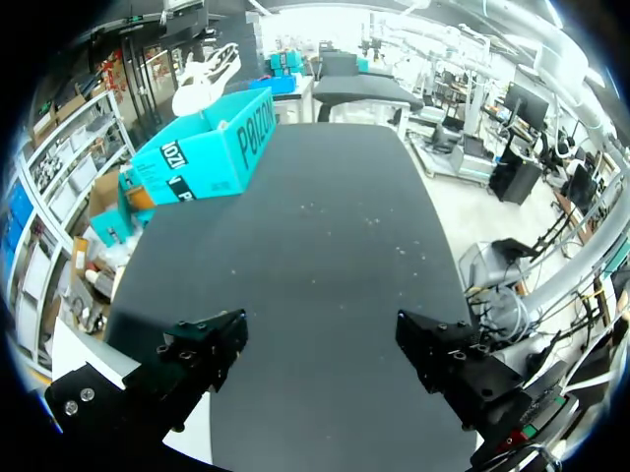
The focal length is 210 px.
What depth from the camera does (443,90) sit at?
2715 mm

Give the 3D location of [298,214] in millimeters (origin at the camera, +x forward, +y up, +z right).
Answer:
(379, 53, -47)

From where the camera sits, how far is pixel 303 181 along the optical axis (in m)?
0.440

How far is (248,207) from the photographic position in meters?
0.395

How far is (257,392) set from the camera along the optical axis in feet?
0.666

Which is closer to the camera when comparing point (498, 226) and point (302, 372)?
point (302, 372)

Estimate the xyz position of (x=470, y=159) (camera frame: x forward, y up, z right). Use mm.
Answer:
(1459, 773, 1343)

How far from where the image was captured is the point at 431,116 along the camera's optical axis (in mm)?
2442

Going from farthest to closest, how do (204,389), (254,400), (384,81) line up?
(384,81) > (254,400) > (204,389)

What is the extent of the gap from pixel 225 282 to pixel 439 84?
4.042 metres

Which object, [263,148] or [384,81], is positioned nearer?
[263,148]

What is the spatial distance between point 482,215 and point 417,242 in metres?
1.642

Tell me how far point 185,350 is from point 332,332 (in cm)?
21.6

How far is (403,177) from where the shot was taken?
451mm

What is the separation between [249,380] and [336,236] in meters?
0.258

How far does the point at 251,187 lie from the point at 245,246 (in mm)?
166

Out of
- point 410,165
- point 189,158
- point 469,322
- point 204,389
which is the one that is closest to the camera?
point 204,389

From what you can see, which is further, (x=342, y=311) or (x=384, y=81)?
(x=384, y=81)

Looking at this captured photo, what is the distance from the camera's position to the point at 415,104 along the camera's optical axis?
0.998 m

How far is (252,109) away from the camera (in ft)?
1.347

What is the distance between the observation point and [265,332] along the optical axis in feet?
0.831

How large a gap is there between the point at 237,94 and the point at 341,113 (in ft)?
8.283

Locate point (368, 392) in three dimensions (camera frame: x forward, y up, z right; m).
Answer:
(0.204, -0.184, 0.054)
